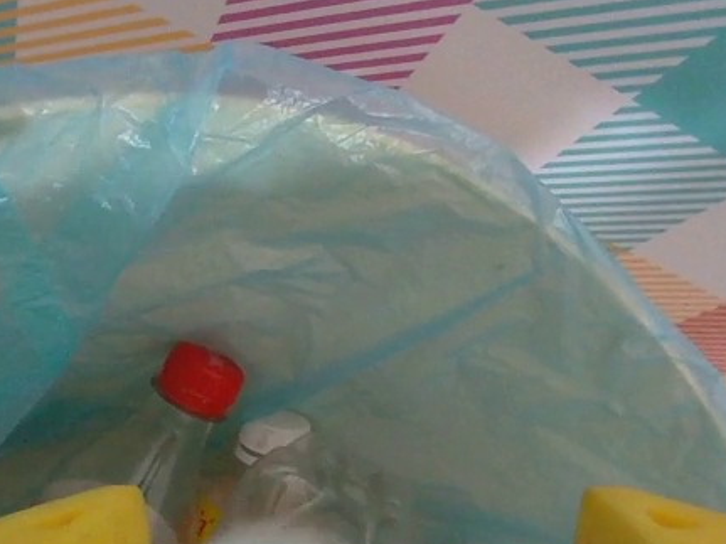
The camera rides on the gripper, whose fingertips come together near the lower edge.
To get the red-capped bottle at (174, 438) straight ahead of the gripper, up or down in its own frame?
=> down
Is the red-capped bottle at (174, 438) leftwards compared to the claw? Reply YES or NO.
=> YES
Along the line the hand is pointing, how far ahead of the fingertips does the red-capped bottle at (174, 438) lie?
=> 12.9 cm
